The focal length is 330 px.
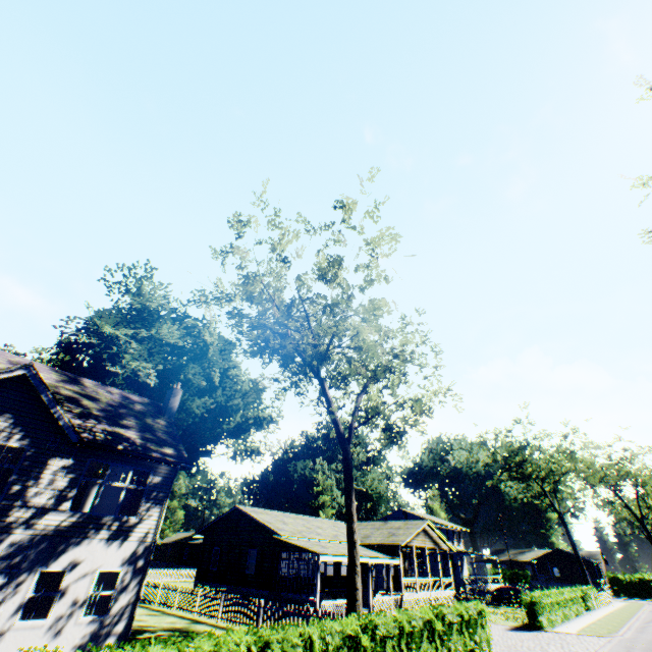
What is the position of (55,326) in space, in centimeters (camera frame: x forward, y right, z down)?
(3534, -2932, 6)

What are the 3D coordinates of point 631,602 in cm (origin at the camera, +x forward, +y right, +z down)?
(4184, 3916, 3550)

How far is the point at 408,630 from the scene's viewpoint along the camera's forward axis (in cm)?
1092

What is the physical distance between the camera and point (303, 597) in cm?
2150

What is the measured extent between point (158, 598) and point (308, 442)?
1943 inches

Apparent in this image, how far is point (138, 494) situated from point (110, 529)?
1713mm

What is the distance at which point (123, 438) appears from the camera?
15805 mm

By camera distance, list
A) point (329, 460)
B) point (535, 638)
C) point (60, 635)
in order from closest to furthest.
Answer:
point (60, 635) < point (535, 638) < point (329, 460)

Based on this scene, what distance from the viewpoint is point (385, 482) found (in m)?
66.0

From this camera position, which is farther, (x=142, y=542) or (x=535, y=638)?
(x=535, y=638)

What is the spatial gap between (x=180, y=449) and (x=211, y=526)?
1799 cm

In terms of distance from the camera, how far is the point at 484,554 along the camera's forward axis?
154ft

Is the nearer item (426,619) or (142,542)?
(426,619)

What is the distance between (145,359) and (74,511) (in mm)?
33548

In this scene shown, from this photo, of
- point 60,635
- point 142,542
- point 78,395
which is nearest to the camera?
point 60,635

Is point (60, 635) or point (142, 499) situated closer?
point (60, 635)

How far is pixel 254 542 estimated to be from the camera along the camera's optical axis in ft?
87.0

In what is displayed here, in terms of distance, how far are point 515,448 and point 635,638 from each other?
29.3 m

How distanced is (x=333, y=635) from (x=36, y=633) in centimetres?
1091

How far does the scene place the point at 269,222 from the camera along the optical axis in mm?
20625

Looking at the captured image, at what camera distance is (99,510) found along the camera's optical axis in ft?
66.1

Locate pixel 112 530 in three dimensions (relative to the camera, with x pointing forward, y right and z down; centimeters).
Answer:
(1388, -909, 870)

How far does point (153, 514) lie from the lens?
15.2m
